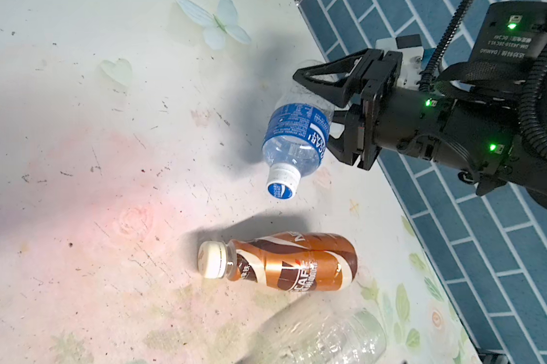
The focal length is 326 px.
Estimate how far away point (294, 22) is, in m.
0.577
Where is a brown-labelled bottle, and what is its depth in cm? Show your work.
Location: (283, 265)
Opposite edges: (197, 258), (357, 265)
Size in pixels = √((357 - 197)² + (265 - 258)²) = 160 px
True size ≈ 16.9 cm
Depth = focal length · true size / size in pixels = 326 · 16.9 / 160 = 34.4 cm
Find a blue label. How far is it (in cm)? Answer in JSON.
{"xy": [297, 130], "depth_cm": 32.4}
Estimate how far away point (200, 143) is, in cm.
37.8
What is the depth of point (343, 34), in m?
0.630
